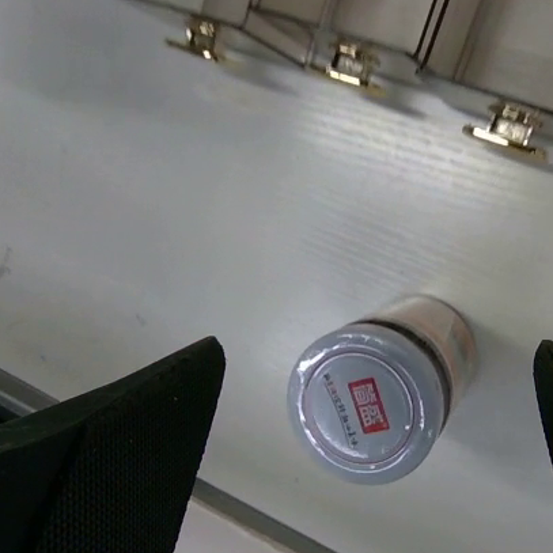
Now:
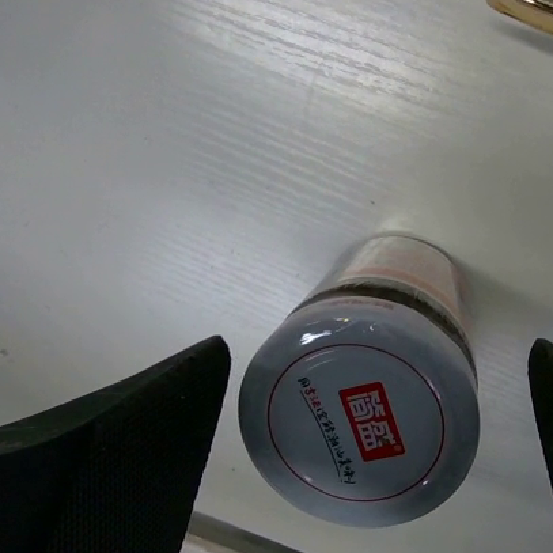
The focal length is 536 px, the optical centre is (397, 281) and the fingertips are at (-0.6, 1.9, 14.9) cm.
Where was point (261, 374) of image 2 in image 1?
[301, 371]
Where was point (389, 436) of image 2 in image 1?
[379, 416]
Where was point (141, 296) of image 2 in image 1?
[241, 340]
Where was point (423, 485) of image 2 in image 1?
[401, 453]
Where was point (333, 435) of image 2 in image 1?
[344, 414]
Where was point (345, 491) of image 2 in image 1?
[352, 455]
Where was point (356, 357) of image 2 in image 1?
[358, 361]
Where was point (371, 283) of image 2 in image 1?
[381, 319]
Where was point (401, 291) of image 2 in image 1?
[397, 324]
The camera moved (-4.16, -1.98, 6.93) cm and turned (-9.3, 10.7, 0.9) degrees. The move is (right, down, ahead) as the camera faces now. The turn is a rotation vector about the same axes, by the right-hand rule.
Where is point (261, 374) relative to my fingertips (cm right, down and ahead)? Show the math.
Same point in image 1: (301, 371)
Lens distortion: small
Corrected for the turn = (301, 371) rotated by (9.3, -10.7, -0.9) degrees = (196, 288)
Parallax in y = 288 - 374 = -86 px
Pixels from centre = 288 - 281 = 7 px
Depth = (focal length * move down - pixels from centre * move ahead) / parallax = (536 * (-1.98) - 7 * 6.93) / (-86) = (-1061.28 - 48.51) / (-86) = -1109.79 / (-86) = 12.9 cm
Right of the camera = (x - centre x) * depth / focal length = (261 - 397) * 12.9 / 536 = -3.3 cm
Down from the camera = (y - centre y) * depth / focal length = (374 - 281) * 12.9 / 536 = 2.2 cm
From the fingertips = (right, down, depth) - fingertips = (-3.3, 2.2, 12.9) - (-0.6, 1.9, 14.9) = (-2.7, 0.3, -2.0) cm
Between the fingers? maybe
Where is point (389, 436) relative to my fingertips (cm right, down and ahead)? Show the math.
Same point in image 1: (379, 416)
Lens distortion: small
Corrected for the turn = (379, 416) rotated by (9.3, -10.7, -0.9) degrees = (280, 329)
Parallax in x = 280 - 389 = -109 px
Pixels from centre = 280 - 397 = -117 px
Depth = (focal length * move right - pixels from centre * move ahead) / parallax = (536 * (-4.16) - (-117) * 6.93) / (-109) = (-2229.76 - (-810.81)) / (-109) = -1418.95 / (-109) = 13.0 cm
Right of the camera = (x - centre x) * depth / focal length = (389 - 397) * 13.0 / 536 = -0.2 cm
Down from the camera = (y - centre y) * depth / focal length = (436 - 281) * 13.0 / 536 = 3.8 cm
From the fingertips = (right, down, depth) - fingertips = (-0.2, 3.8, 13.0) - (-0.6, 1.9, 14.9) = (0.4, 1.9, -1.9) cm
Between the fingers? maybe
